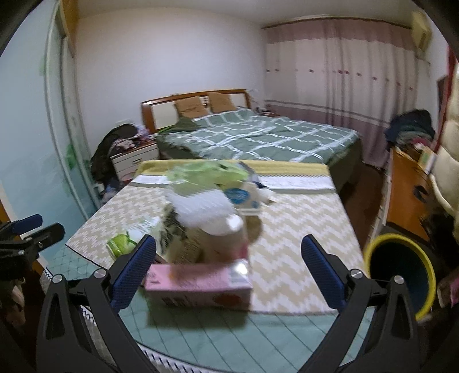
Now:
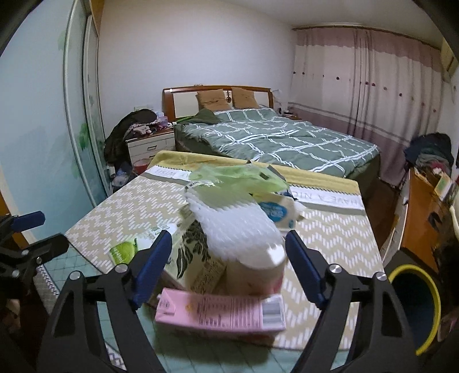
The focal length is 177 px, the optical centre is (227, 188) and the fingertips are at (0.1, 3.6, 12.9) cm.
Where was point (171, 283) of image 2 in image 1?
[156, 260]
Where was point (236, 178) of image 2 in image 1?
[200, 171]
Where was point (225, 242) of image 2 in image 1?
[189, 215]
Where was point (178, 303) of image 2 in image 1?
[162, 273]
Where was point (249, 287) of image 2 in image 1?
[218, 255]
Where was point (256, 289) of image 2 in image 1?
[223, 256]
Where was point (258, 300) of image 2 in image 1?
[225, 265]
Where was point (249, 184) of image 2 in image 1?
[213, 175]
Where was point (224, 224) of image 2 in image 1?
[190, 204]
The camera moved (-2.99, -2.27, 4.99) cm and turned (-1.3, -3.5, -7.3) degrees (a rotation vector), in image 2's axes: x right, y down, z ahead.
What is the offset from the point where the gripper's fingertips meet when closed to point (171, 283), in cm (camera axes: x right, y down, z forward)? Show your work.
Same point in image 1: (156, 260)
Lens distortion: too large to triangulate
Estimated depth ≈ 16.1 cm
Right of the camera ≈ -6.0 cm
Down from the camera ≈ 10.1 cm
Offset = (right, down, depth) - fingertips = (-6.0, 10.1, 16.1) - (0.1, 3.6, 12.9) = (-6.1, 6.5, 3.2) cm
Between the fingers? no
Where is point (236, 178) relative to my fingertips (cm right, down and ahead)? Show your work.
Same point in image 1: (200, 171)
Lens distortion: small
Without the rotation = (200, 171) rotated by (1.3, 3.5, 7.3) degrees = (214, 164)
Disparity in x = 214 - 236 = -22 px
Pixels from centre = 214 - 227 = -13 px
Depth = (focal length · move right - pixels from centre · move ahead) / disparity = (177 · (-2.99) - (-13) · 4.99) / (-22) = (-529.23 - (-64.87)) / (-22) = -464.36 / (-22) = 21.1 cm
Right of the camera = (x - centre x) · depth / focal length = (236 - 227) · 21.1 / 177 = 1.1 cm
Down from the camera = (y - centre y) · depth / focal length = (178 - 188) · 21.1 / 177 = -1.2 cm
Offset = (right, down, depth) - fingertips = (1.1, -1.2, 21.1) - (0.1, 3.6, 12.9) = (1.0, -4.8, 8.2) cm
Between the fingers? no
